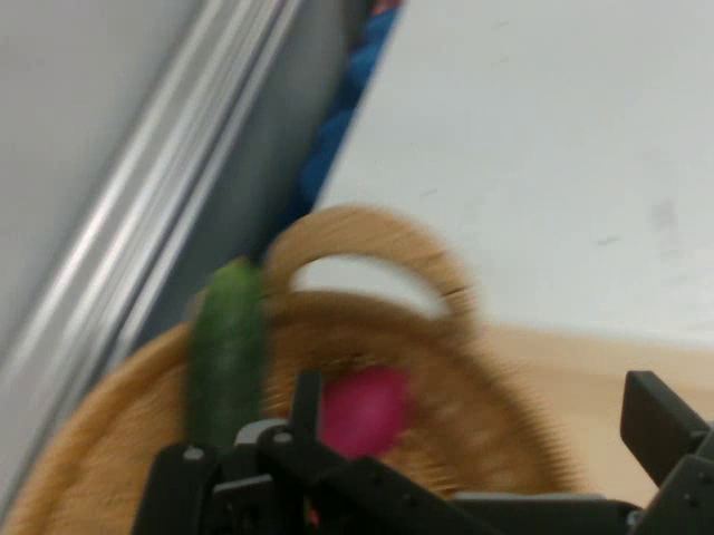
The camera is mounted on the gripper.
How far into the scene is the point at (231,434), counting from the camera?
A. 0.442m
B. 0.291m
B
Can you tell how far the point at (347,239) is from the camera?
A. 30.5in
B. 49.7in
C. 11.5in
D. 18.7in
C
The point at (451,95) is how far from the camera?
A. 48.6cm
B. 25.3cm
A
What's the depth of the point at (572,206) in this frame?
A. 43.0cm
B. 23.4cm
A
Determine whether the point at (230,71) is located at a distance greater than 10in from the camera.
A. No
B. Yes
B
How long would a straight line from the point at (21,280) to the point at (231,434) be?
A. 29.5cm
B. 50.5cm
A
